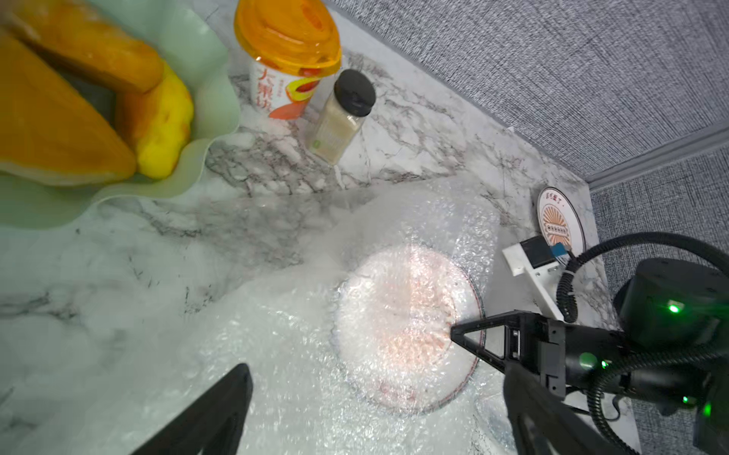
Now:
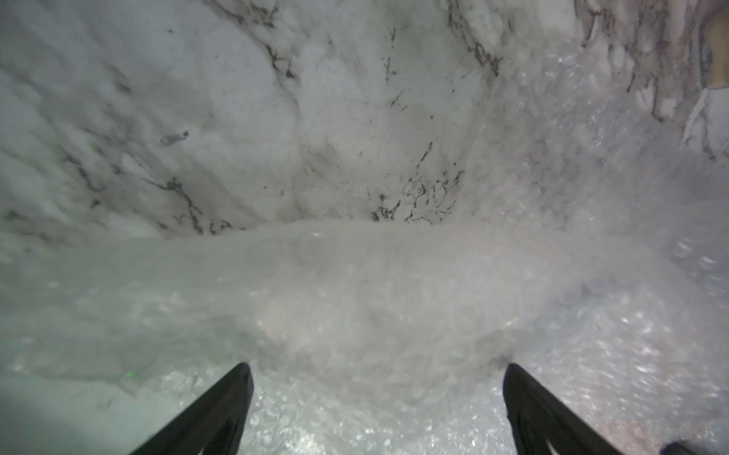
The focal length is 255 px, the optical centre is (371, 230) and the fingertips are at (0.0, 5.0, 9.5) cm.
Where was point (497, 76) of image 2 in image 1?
[206, 235]
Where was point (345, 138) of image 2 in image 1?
[130, 321]
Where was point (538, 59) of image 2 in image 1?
[225, 214]
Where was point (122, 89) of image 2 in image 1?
out of view
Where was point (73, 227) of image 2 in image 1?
out of view
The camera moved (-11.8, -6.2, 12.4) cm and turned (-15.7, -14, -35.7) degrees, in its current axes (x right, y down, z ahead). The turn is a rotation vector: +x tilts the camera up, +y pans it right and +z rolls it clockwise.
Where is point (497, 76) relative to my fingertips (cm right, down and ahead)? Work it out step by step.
Match in image 1: (206, 235)
Lens distortion: small
With the camera's turn undone = (206, 235) rotated by (15.7, 14, 35.7) degrees = (318, 94)
Shift in x = 318 - 497 = -179 px
Pixels from centre = 318 - 371 = -53 px
Depth = (focal length * move right - pixels from centre * move ahead) / shift = (255 * (-11.8) - (-53) * 12.4) / (-179) = (-3009 - (-657.2)) / (-179) = -2351.8 / (-179) = 13.1 cm
Right of the camera ≈ 6.5 cm
Down from the camera ≈ -7.5 cm
Offset = (right, down, depth) - fingertips = (6.5, -7.5, 13.1) - (0.0, 5.0, 9.5) = (6.5, -12.5, 3.6) cm
Would the fingertips close on that exact spot? no
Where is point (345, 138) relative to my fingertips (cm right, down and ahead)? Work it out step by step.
Match in image 1: (130, 321)
Lens distortion: small
With the camera's turn undone = (130, 321) rotated by (15.7, 14, 35.7) degrees = (236, 129)
Shift in x = 236 - 345 = -109 px
Pixels from centre = 236 - 371 = -135 px
Depth = (focal length * move right - pixels from centre * move ahead) / shift = (255 * (-11.8) - (-135) * 12.4) / (-109) = (-3009 - (-1674)) / (-109) = -1335 / (-109) = 12.2 cm
Right of the camera ≈ -1.2 cm
Down from the camera ≈ -4.2 cm
Offset = (right, down, depth) - fingertips = (-1.2, -4.2, 12.2) - (0.0, 5.0, 9.5) = (-1.2, -9.2, 2.7) cm
Would the fingertips close on that exact spot? no
